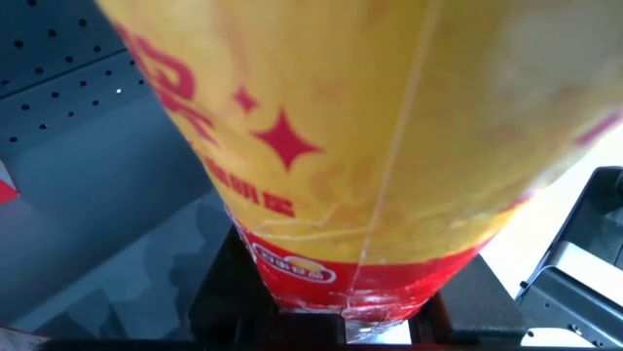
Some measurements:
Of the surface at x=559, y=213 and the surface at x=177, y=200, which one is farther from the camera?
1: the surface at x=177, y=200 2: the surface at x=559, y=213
2
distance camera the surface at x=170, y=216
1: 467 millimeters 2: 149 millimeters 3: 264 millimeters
3
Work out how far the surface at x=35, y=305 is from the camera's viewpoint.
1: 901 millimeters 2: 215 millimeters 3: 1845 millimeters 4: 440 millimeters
2
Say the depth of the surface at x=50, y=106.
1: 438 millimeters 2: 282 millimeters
2
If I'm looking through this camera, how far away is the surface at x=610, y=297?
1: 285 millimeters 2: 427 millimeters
2
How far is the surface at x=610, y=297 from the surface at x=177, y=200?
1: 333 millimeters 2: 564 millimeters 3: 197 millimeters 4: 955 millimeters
2
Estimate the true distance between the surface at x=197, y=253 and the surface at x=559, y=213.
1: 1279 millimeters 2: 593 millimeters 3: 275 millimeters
2
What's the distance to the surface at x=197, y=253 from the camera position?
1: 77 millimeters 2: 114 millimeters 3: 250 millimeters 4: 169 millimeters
3
